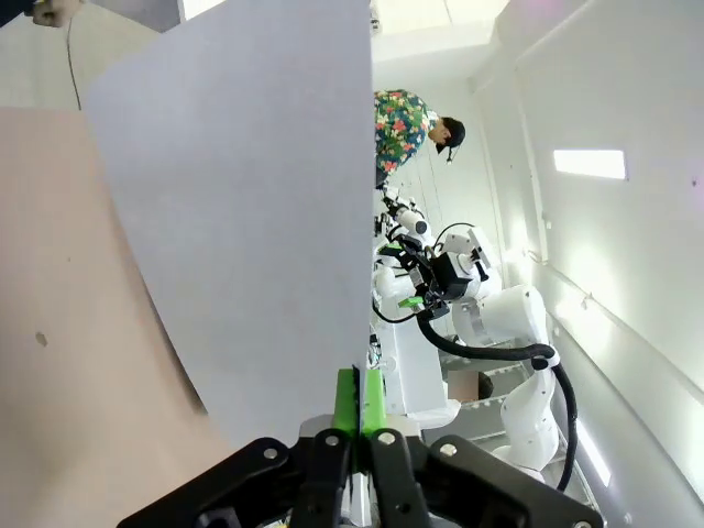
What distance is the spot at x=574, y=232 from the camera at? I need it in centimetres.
approximately 323.2 cm
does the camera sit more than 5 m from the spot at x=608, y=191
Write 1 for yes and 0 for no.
0
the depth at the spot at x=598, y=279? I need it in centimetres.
approximately 296.7 cm
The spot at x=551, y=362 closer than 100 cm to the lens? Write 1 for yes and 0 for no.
1
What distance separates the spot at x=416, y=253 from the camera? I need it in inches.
approximately 26.3 in
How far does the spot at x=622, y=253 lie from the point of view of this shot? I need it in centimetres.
approximately 257.6 cm
